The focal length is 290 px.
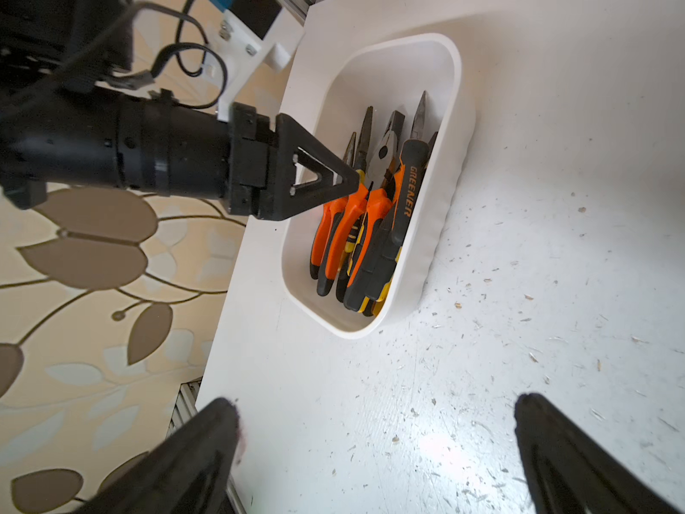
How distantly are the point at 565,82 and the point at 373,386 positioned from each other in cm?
29.4

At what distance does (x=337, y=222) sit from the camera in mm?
280

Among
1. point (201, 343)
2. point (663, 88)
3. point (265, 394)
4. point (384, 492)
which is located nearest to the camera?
point (663, 88)

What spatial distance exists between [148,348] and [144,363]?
0.099 ft

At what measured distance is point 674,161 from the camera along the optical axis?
0.153m

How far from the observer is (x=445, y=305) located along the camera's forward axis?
0.805ft

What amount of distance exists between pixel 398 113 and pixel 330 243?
14.8 cm

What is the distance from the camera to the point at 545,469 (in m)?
0.076

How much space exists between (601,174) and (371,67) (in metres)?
0.223

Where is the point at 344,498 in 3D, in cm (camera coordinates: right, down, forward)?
(0.4, 22.8, 29.7)

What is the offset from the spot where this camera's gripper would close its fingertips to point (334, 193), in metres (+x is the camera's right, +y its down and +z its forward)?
(-0.015, -0.096, 0.132)

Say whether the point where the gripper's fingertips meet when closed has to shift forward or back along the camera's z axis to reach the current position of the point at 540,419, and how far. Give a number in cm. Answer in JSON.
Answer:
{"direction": "back", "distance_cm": 1.8}

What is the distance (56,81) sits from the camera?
160 millimetres

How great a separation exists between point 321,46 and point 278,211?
352 mm

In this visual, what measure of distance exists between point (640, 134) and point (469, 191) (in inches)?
4.43

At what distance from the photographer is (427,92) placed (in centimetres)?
28.0

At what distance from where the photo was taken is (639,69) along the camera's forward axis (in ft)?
0.557

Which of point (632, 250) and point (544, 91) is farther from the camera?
point (544, 91)

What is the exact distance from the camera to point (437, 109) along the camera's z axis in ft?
0.900

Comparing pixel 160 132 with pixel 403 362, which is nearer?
pixel 160 132

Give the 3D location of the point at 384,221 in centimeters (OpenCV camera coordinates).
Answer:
(3.7, -2.8, 23.8)

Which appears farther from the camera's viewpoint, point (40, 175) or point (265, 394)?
point (265, 394)

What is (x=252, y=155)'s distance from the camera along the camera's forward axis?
0.190 meters

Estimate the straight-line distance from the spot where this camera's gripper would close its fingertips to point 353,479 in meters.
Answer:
0.252

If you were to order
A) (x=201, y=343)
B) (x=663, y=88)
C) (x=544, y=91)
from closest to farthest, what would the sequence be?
(x=663, y=88) → (x=544, y=91) → (x=201, y=343)

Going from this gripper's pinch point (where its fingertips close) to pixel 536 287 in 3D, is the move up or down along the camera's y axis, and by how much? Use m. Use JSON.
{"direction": "up", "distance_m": 0.028}

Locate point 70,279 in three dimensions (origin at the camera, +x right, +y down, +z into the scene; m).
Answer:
(-0.401, 0.031, 0.472)
